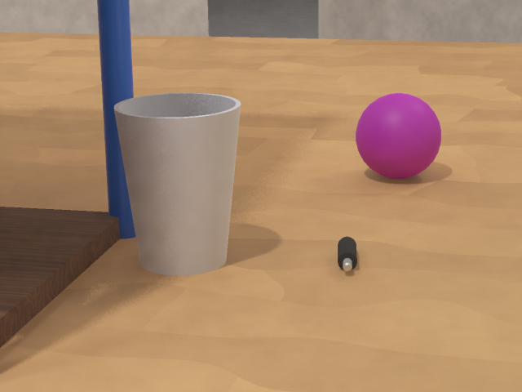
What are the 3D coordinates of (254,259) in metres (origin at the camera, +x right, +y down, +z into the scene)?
(-0.004, 0.040, 0.771)

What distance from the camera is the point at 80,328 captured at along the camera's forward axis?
66.4 centimetres

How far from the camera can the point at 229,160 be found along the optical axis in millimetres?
736

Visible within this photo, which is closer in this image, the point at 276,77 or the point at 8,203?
the point at 8,203

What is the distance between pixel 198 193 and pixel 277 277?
0.231 feet

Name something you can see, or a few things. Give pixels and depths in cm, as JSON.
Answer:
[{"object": "ball", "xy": [398, 135], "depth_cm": 91.4}]

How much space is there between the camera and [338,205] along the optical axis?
88.5 centimetres

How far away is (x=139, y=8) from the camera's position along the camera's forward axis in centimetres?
336.8

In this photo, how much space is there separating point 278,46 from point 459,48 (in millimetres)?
237

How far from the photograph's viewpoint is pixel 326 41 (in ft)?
5.379

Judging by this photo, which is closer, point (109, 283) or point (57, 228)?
point (109, 283)

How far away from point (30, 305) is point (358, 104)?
2.037 feet

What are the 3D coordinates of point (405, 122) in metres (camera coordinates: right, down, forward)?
(0.109, -0.056, 0.915)

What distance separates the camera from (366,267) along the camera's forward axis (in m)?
0.753

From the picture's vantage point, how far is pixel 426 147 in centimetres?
92.1

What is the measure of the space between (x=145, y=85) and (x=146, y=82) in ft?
0.049

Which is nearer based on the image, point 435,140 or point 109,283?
point 109,283

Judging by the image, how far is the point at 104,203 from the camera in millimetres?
900
